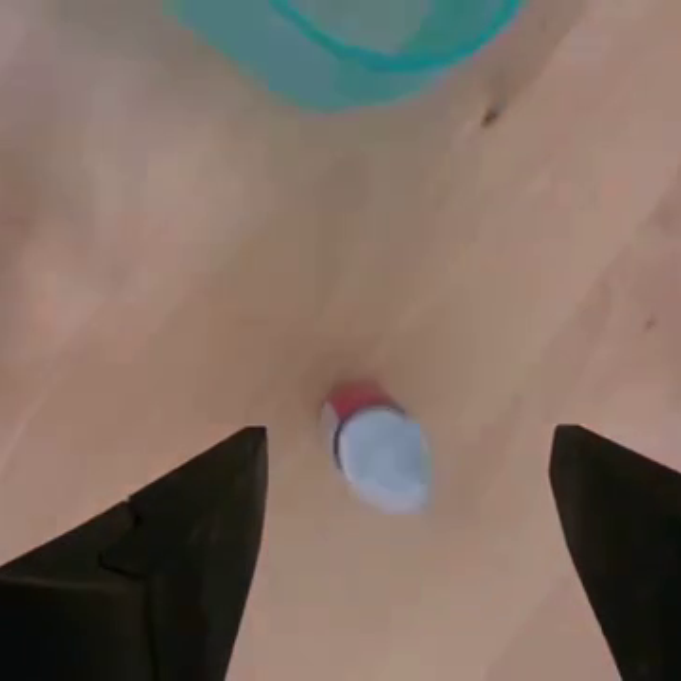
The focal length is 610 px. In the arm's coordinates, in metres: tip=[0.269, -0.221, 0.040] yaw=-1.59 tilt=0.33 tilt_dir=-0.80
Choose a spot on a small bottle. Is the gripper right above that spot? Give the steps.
Small bottle: pixel (381, 451)
Spot straight below the gripper: (358, 425)
Gap right in the picture ≈ 0.004 m
Gap up in the picture ≈ -0.005 m
Picture right, in the arm's axes = (cos(yaw), sin(yaw)) = (cos(-1.59), sin(-1.59)) = (-0.019, -1.000)
Picture up, in the arm's axes = (-sin(yaw), cos(yaw)) = (1.000, -0.019)
Move = gap right × picture right + gap up × picture up = 0.004 × (-0.019, -1.000) + (-0.005) × (1.000, -0.019) = (-0.005, -0.004) m
New position = tip + move = (0.269, -0.221) + (-0.005, -0.004) = (0.264, -0.225) m
Distance to move = √((-0.005)² + (-0.004)²) = 0.006 m
Lined up (within 0.02 m)? 0.006 < 0.02, so yes
